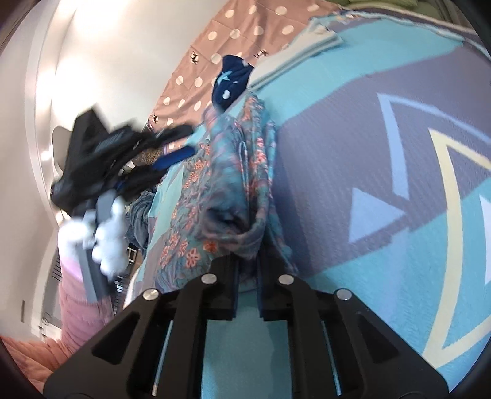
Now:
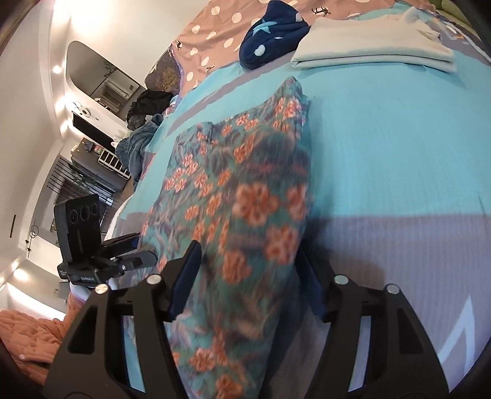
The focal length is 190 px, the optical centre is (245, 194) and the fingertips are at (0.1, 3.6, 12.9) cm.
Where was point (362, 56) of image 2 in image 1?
[286, 65]
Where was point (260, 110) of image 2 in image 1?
[235, 118]
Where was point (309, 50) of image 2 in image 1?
[256, 77]
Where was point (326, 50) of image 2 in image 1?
[265, 73]
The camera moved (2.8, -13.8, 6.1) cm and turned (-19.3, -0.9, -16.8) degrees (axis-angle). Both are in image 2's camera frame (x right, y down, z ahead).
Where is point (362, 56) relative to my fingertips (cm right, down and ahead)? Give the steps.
Same point in image 1: (286, 65)
Lens distortion: significant, but it mostly cancels in the depth
With the camera's turn undone = (286, 65) rotated by (19.3, 0.9, 16.8) degrees = (365, -34)
Shift in y = -34 − 56 = -90 px
Pixels from centre = -34 − 194 = -228 px
Depth = (focal length × move down − pixels from centre × move ahead) ÷ shift = (190 × (-13.8) − (-228) × 6.1) ÷ (-90) = (-2622 − (-1390.8)) ÷ (-90) = -1231.2 ÷ (-90) = 13.7 cm
Right of the camera ≈ 13.1 cm
Down from the camera ≈ -15.5 cm
Offset = (right, down, depth) − fingertips = (13.1, -15.5, 13.7) − (0.1, 3.6, 12.9) = (13.0, -19.1, 0.8) cm
Between the fingers? no
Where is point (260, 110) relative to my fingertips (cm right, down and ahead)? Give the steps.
Same point in image 1: (235, 118)
Lens distortion: small
With the camera's turn undone = (235, 118) rotated by (19.3, 0.9, 16.8) degrees = (274, 30)
Shift in y = 30 − 110 = -80 px
Pixels from centre = 30 − 194 = -164 px
Depth = (focal length × move down − pixels from centre × move ahead) ÷ shift = (190 × (-13.8) − (-164) × 6.1) ÷ (-80) = (-2622 − (-1000.4)) ÷ (-80) = -1621.6 ÷ (-80) = 20.3 cm
Right of the camera ≈ 1.6 cm
Down from the camera ≈ -9.6 cm
Offset = (right, down, depth) − fingertips = (1.6, -9.6, 20.3) − (0.1, 3.6, 12.9) = (1.5, -13.2, 7.4) cm
Between the fingers? no
